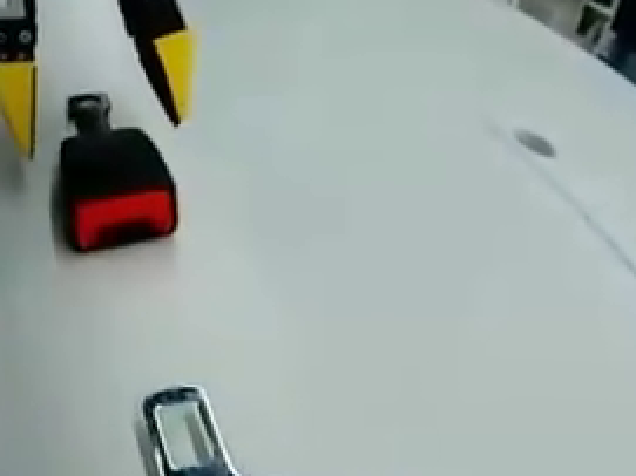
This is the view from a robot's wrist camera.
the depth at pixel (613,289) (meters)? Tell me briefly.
About 0.278 metres.

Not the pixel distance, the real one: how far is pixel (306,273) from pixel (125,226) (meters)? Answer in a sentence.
It's about 0.084 metres.

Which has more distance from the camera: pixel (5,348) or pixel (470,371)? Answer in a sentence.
The more distant is pixel (470,371).

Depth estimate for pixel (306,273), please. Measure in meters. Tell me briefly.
0.227 metres.

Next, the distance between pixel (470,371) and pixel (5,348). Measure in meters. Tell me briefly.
Roughly 0.193 metres in a straight line.

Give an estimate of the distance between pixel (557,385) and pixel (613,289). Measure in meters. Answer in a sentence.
That's roughly 0.109 metres.

